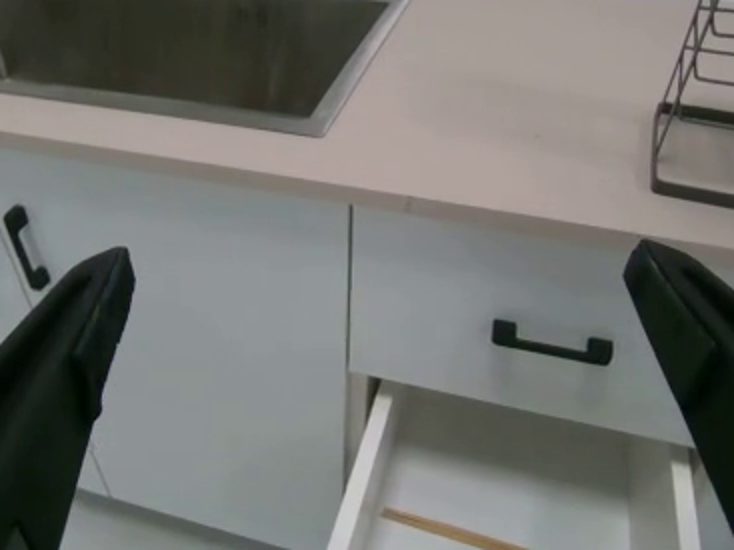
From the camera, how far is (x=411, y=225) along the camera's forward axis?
21.80 inches

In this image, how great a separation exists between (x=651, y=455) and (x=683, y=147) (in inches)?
13.47

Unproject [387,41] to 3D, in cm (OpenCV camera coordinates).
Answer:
(2.2, -26.9, 77.8)

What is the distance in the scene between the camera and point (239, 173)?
1.791ft

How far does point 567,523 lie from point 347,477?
10.38 inches

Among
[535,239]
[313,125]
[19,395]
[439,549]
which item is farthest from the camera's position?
[439,549]

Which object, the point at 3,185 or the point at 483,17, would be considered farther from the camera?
the point at 483,17

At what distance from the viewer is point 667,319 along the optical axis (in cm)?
12.1

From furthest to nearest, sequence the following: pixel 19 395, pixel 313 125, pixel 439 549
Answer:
pixel 439 549 > pixel 313 125 > pixel 19 395

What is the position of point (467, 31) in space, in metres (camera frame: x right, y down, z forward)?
(0.120, -0.293, 0.818)

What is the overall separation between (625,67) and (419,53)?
0.224 meters

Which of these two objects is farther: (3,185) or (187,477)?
(187,477)

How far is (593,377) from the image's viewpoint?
612 mm

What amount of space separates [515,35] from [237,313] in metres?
0.469

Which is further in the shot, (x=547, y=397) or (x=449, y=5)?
(x=449, y=5)

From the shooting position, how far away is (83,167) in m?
0.597

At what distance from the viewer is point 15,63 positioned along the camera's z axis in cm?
104.7

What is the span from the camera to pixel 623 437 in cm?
84.2

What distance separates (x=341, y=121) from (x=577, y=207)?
22.9 cm

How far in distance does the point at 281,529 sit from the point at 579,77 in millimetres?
697

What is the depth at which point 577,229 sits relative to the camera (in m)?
0.504

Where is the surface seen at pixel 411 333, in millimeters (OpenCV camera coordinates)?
(41, 57, 630)

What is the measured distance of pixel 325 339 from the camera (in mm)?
663
